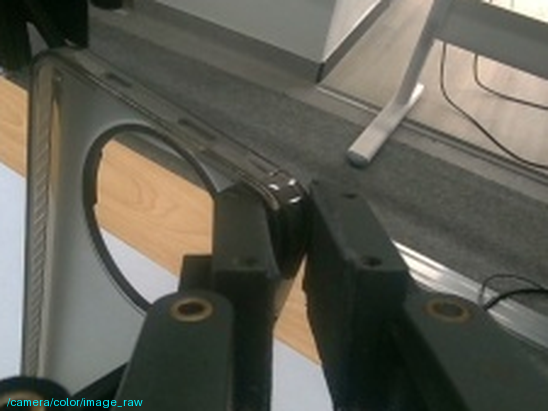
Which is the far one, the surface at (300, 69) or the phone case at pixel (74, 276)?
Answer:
surface at (300, 69)
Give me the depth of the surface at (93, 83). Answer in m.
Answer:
0.11
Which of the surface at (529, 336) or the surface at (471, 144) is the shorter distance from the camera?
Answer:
surface at (529, 336)
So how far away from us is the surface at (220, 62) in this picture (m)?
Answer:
1.76
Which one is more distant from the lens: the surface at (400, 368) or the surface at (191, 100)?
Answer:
surface at (191, 100)
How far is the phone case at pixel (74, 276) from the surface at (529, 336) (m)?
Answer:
1.24
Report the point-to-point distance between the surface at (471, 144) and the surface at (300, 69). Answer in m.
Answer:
0.58
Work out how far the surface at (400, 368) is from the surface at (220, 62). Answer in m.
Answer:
1.77
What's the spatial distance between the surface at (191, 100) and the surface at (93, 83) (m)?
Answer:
1.52
